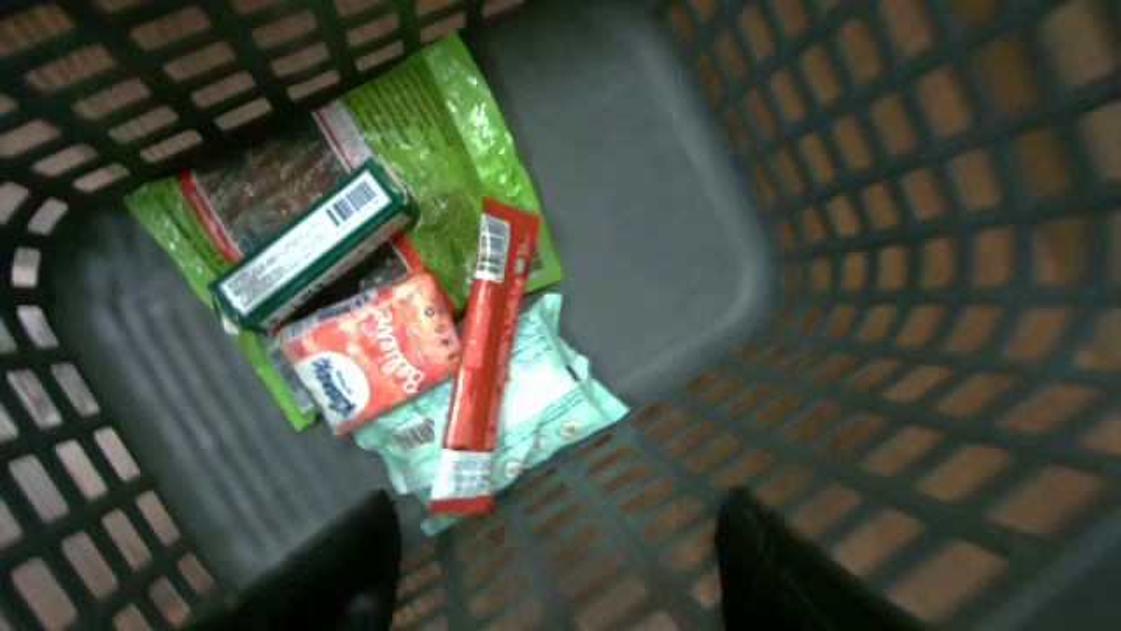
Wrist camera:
Input: If you had to point to where the red pouch is, would you point left or right of centre? Return JSON.
Output: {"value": "left"}
Input: Reading the picture like a line of English text, which of the mint-green soft packet at 550,412 or the red pouch would you reach last? Return JSON.
Output: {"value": "the mint-green soft packet"}
